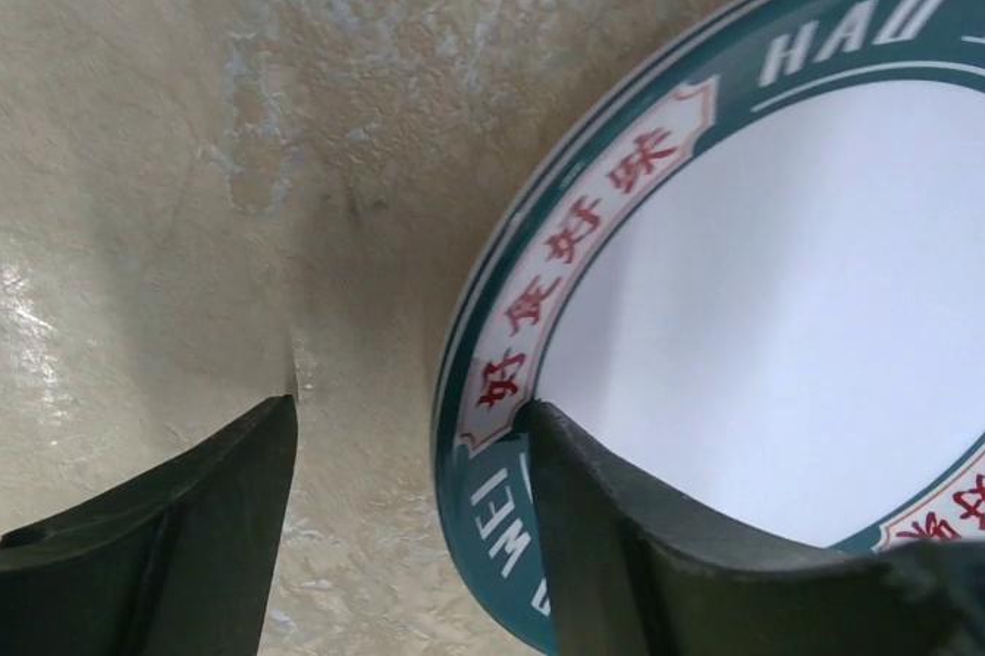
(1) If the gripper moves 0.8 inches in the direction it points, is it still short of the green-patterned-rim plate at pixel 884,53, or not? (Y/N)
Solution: Y.
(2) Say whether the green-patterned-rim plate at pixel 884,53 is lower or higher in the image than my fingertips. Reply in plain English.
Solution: In the image, the green-patterned-rim plate at pixel 884,53 appears higher than the fingertips.
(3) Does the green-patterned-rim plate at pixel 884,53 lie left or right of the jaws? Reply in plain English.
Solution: To line up with the green-patterned-rim plate at pixel 884,53, the gripper must shift right.
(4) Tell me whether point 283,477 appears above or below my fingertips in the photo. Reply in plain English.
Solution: In the photo, point 283,477 is below the fingertips.
